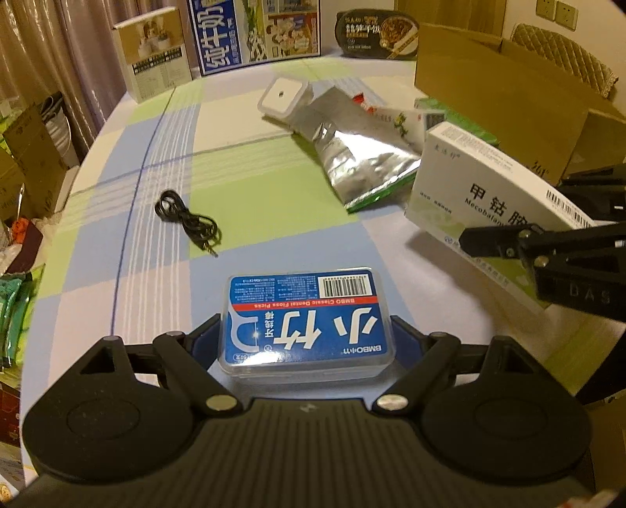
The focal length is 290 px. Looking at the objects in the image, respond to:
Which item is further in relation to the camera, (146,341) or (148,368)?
(146,341)

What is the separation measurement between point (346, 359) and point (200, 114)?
43.0cm

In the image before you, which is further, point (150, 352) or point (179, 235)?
point (179, 235)

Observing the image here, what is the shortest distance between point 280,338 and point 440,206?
12.2 centimetres

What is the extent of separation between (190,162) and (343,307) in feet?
0.907

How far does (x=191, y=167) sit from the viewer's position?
0.314m

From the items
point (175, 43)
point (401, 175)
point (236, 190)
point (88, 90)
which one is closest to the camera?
point (401, 175)

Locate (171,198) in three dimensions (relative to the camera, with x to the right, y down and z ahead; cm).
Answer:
(-13.0, -4.8, 25.6)

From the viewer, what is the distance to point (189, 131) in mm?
374

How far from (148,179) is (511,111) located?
0.444 meters

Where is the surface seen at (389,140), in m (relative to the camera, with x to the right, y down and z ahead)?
(0.075, -0.098, 0.247)

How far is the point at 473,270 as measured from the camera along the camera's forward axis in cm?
20.5

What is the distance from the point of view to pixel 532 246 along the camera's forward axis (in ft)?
0.348

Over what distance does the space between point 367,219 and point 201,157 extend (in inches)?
8.47

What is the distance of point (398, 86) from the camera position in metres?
0.453

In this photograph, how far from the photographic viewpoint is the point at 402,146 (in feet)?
0.797

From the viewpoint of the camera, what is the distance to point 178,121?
0.400m

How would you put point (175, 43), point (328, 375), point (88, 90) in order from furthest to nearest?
point (88, 90) > point (175, 43) > point (328, 375)

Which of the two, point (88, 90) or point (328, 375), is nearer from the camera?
point (328, 375)

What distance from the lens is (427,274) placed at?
0.206m

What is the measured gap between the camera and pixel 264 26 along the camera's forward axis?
1.595ft

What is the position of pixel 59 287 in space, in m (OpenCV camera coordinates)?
(-0.248, 0.039, 0.211)

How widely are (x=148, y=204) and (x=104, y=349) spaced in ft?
0.799
